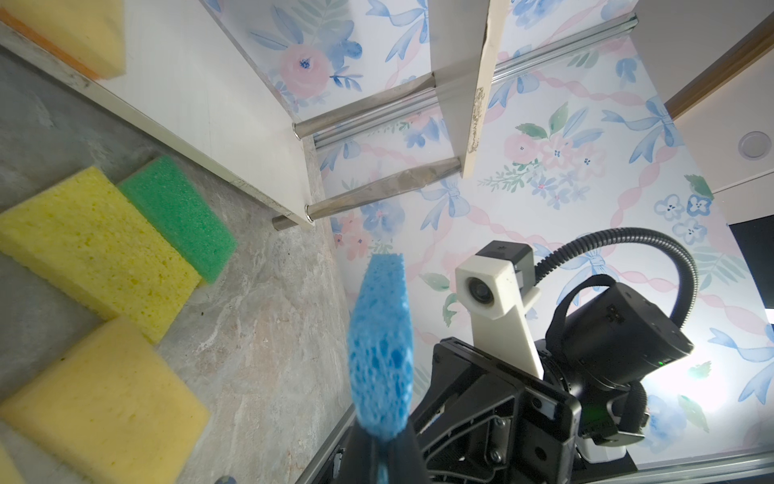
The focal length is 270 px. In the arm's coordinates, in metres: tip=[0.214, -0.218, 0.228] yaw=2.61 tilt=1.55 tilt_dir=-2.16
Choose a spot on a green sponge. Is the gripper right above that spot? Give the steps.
Green sponge: at (179, 214)
Where the gripper would land: left of the image
Offset right in the image ≈ -0.050 m (measured parallel to the ground, though from here the point appears right of the landing spot)
Offset up in the image ≈ 0.201 m
Image right, in the arm's axes = (cos(yaw), sin(yaw)) = (cos(2.61), sin(2.61)) = (-0.862, 0.507)
Image up, in the arm's axes = (-sin(yaw), cos(yaw)) = (-0.507, -0.862)
Move = offset right × image right + offset up × image up = -0.050 × (-0.862, 0.507) + 0.201 × (-0.507, -0.862) = (-0.059, -0.199) m
Goal = tip + move = (0.214, -0.218) + (-0.059, -0.199) = (0.155, -0.417) m
Length of the move = √((-0.059)² + (-0.199)²) = 0.208 m
Lined up (within 0.02 m)? 0.208 ≥ 0.02, so no
